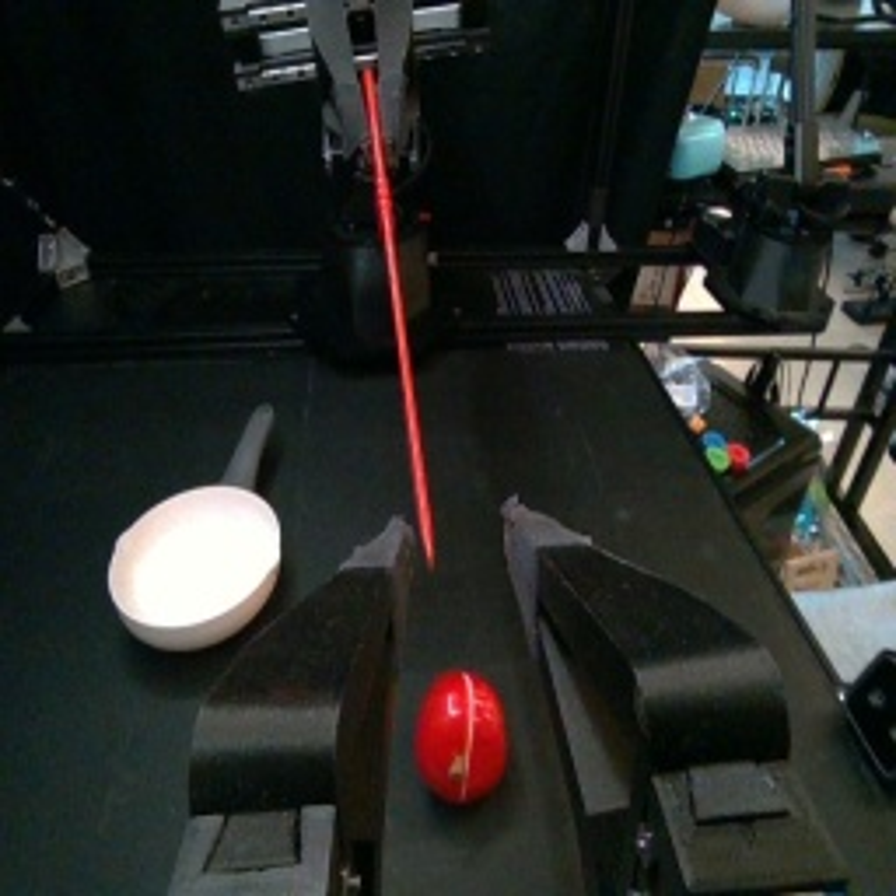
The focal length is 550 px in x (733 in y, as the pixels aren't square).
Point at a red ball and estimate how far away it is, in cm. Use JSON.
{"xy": [460, 733], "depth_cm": 29.6}
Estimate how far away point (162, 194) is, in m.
0.734
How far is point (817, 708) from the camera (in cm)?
36.1
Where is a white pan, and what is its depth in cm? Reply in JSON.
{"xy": [197, 561], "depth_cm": 42.2}
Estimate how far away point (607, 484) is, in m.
0.501
